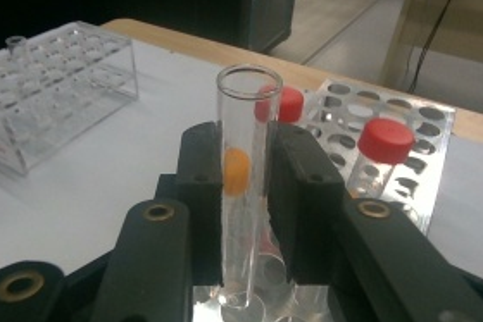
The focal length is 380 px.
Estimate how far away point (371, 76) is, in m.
1.946
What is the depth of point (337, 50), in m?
2.186
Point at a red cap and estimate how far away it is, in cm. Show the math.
Pixel: (385, 142)
Endpoints: (364, 130), (407, 152)
Apparent size = sqrt((407 - 364)^2 + (152 - 130)^2) = 48 px
Real size: about 1.9 cm
Depth = focal length * real size / apparent size = 380 * 1.9 / 48 = 15.0 cm
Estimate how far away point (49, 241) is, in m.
0.275
